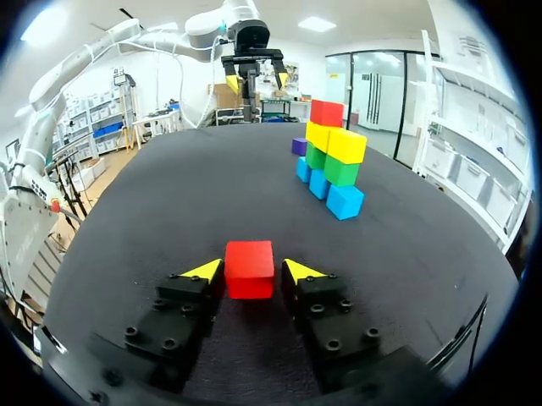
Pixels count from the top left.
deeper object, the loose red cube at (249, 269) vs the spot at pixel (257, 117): the spot at pixel (257, 117)
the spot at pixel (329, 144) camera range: 18 centimeters
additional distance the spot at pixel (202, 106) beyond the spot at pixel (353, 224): 351 centimeters
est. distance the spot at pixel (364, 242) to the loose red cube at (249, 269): 12 centimeters
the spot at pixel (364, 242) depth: 15 centimeters
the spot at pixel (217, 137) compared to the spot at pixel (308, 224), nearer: the spot at pixel (308, 224)
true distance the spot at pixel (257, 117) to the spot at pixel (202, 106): 134 centimeters
